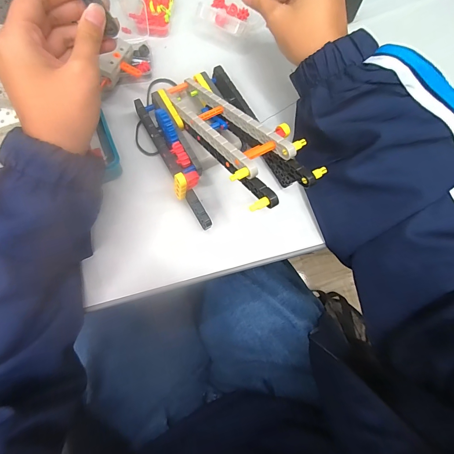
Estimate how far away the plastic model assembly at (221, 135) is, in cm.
27.1
